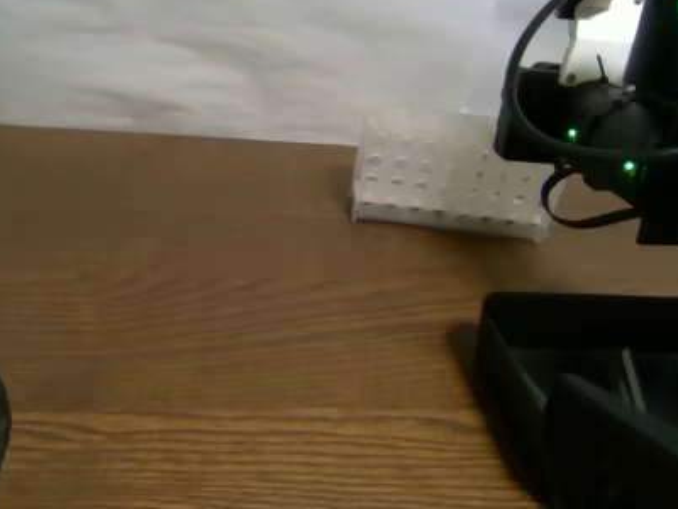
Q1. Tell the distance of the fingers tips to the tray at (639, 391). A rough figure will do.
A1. 35 centimetres

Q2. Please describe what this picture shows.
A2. A brown wood-grain surface holds a pale rack with rows of holes and a black open container, while part of a black robotic device with a cable extends in from the upper right.

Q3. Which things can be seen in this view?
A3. The view includes a wood-grain surface, a pale rack with holes, a black open container, and part of a black robotic device with a cable.

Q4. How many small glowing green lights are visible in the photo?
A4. Two green lights.

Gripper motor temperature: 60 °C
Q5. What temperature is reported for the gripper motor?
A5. 60 °C.

